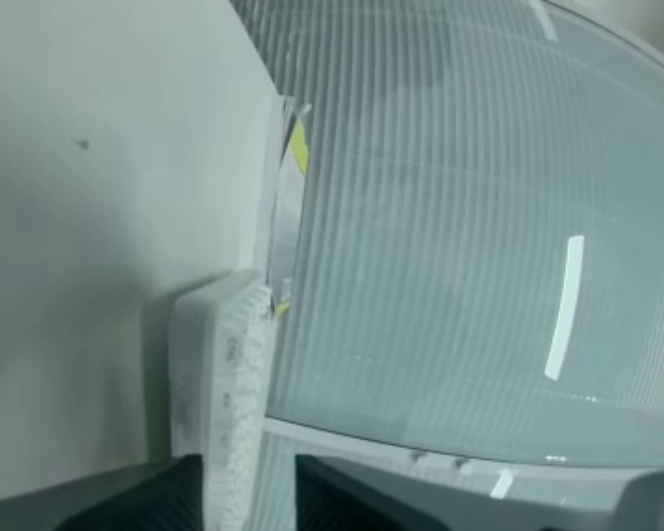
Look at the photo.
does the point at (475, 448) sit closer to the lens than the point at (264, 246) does no
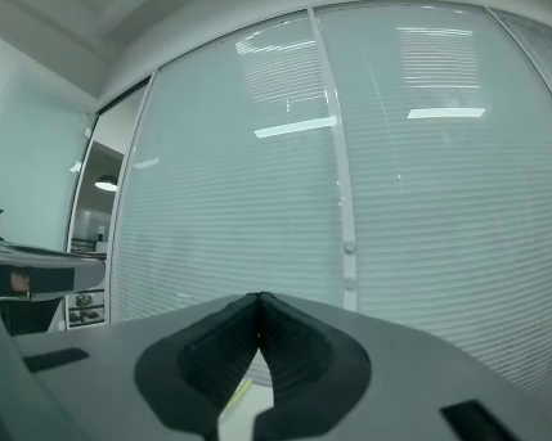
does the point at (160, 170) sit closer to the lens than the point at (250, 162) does no
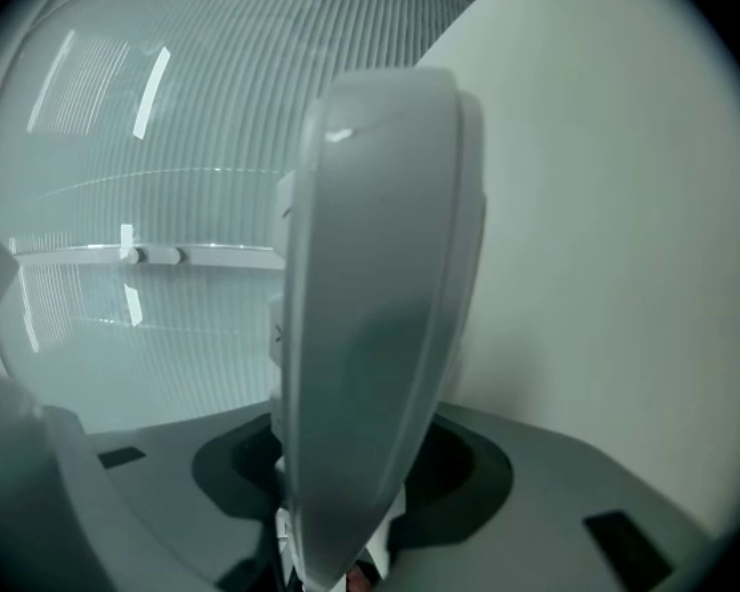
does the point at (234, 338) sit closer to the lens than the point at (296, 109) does no
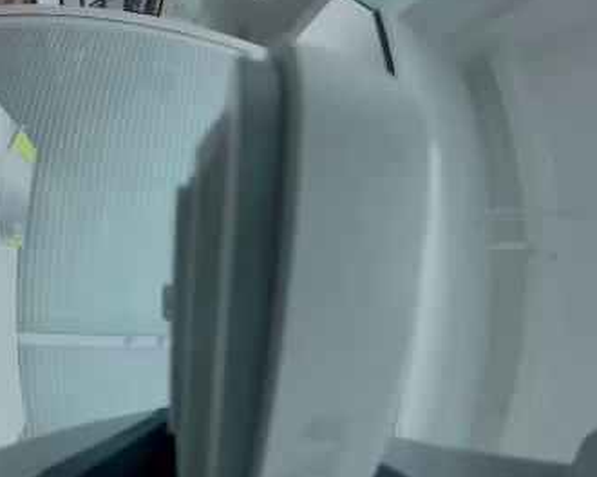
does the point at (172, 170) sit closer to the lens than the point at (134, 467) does no
